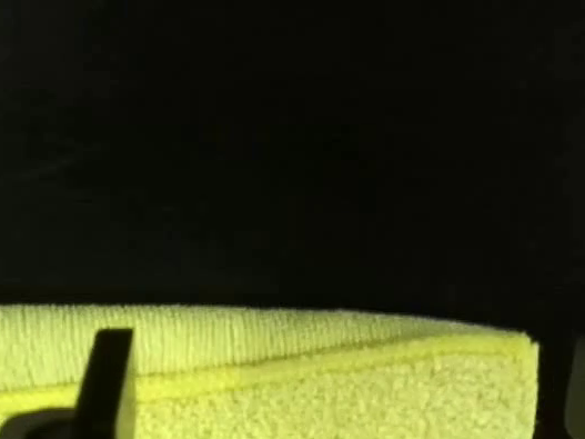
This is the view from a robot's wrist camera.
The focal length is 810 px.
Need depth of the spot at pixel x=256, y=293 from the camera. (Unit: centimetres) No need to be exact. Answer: 23 centimetres.
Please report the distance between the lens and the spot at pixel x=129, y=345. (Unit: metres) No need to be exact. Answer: 0.14 metres.
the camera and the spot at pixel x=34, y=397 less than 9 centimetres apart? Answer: No.
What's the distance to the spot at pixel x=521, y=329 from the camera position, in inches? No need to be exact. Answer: 10 inches.
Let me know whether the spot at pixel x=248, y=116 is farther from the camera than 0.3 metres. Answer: No.
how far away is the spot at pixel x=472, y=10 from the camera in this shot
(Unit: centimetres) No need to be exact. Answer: 22 centimetres.
